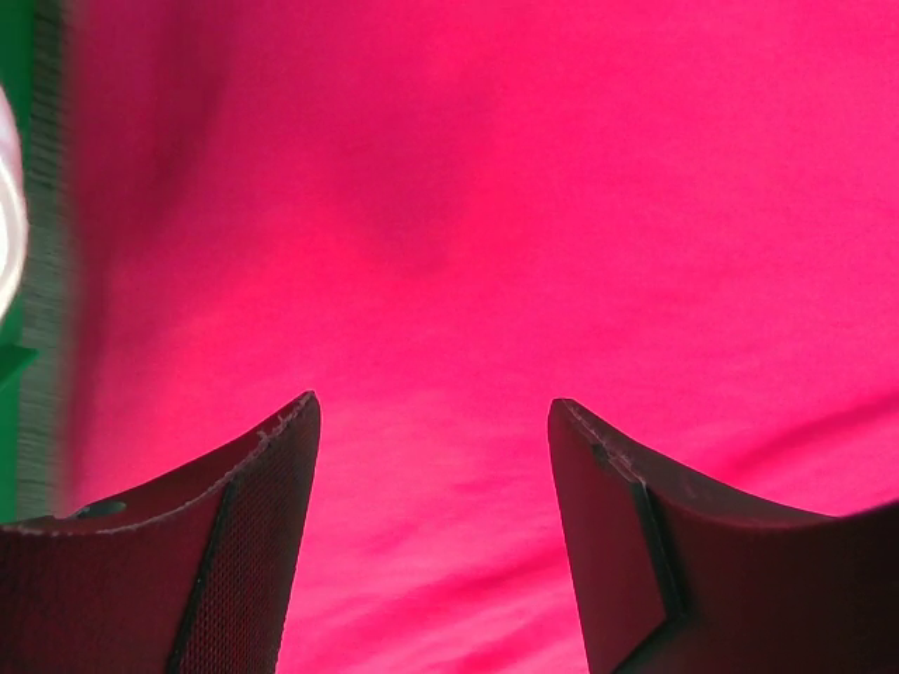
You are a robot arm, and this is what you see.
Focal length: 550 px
### Would the hand remain short of the red cloth at (444, 216) following a 6 inches forward move along its axis? (Y/N)
N

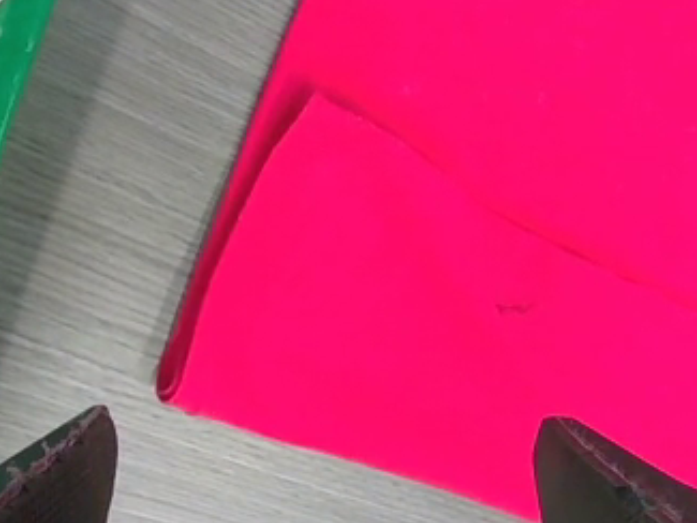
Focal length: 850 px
### Would the hand remain short of the red cloth at (642, 140) following a 10 inches forward move along its axis? (Y/N)
N

